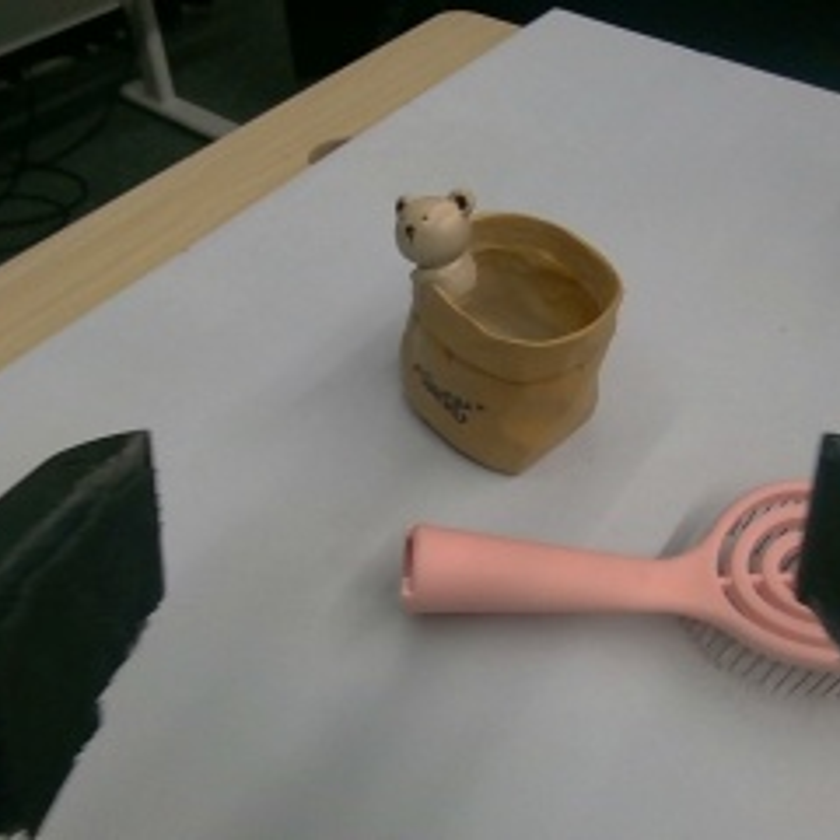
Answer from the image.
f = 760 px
distance from camera to the brush handle at x=470, y=572 ... 25.7cm
breadth of the tan cup at x=502, y=348 ... 7.3cm
